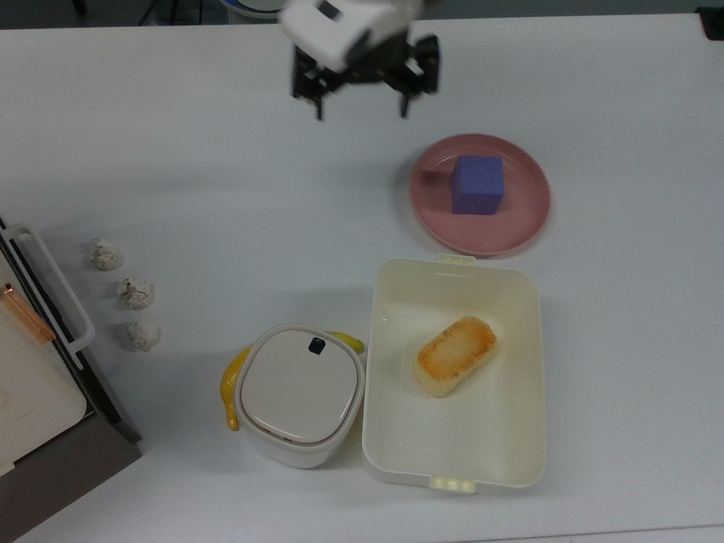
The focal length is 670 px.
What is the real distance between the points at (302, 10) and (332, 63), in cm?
5.1
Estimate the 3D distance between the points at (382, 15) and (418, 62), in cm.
13.4
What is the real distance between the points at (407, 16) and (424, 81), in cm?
13.9
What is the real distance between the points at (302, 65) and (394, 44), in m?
0.099
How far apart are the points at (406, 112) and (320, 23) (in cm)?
21.4
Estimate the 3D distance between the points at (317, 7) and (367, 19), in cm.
4.3
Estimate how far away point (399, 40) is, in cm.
59.9
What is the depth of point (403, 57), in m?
0.650
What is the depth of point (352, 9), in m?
0.539
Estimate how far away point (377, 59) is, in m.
0.611
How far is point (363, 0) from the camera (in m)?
0.536
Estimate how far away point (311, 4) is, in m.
0.548
